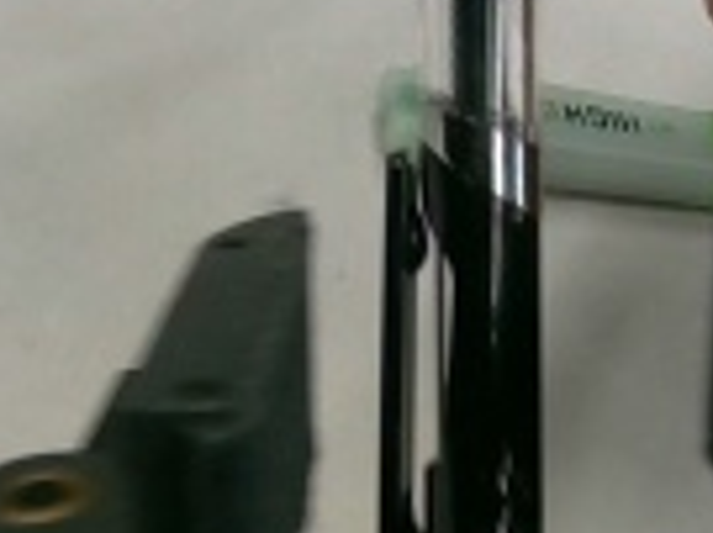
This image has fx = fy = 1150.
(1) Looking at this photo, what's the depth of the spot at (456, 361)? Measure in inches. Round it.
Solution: Looking through the camera, the spot at (456, 361) is about 4in away.
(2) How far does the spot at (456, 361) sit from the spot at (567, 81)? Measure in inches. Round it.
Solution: The distance separating the spot at (567, 81) and the spot at (456, 361) is roughly 7in.
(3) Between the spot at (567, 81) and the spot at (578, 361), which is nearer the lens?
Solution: Weighing the spot at (578, 361) against the spot at (567, 81) for camera distance, the nearer is the spot at (578, 361).
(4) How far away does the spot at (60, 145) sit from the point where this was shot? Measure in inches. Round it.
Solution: The spot at (60, 145) appears at a camera distance of 9in.
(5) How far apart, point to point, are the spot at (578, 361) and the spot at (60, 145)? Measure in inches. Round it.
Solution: The spot at (578, 361) and the spot at (60, 145) sit about 4in from each other.
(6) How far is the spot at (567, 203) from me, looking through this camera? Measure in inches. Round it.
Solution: Seen from the camera, the spot at (567, 203) lies at a depth of 10in.
